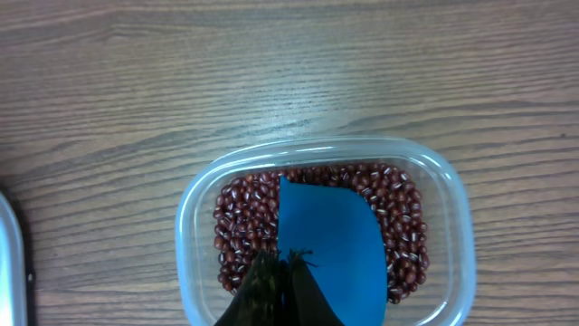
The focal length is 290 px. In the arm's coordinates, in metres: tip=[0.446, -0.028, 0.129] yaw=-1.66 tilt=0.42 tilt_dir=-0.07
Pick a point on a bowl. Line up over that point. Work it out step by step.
Bowl: at (204, 291)
Going straight down, the gripper lands at: (289, 205)
Error right in the picture ≈ -0.049 m
Error up in the picture ≈ -0.040 m
Picture right, in the arm's axes = (cos(yaw), sin(yaw)) = (cos(-1.66), sin(-1.66)) = (-0.089, -0.996)
Picture up, in the arm's axes = (-sin(yaw), cos(yaw)) = (0.996, -0.089)
Move = error right × picture right + error up × picture up = -0.049 × (-0.089, -0.996) + (-0.040) × (0.996, -0.089) = (-0.035, 0.052) m
Goal = tip + move = (0.446, -0.028) + (-0.035, 0.052) = (0.411, 0.024) m
Length of the move = √((-0.035)² + 0.052²) = 0.063 m
Already lined up (within 0.02 m)? 0.063 ≥ 0.02, so no
